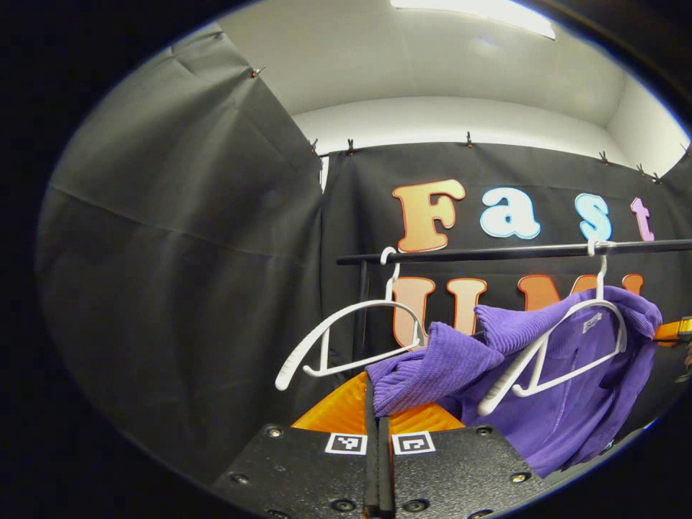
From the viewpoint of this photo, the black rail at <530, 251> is 8.6 inches away.
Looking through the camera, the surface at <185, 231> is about 14.5 inches away.
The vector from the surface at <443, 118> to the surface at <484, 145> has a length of 46.4 inches.
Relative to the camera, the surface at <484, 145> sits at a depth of 30.3 inches.
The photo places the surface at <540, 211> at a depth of 24.1 inches.
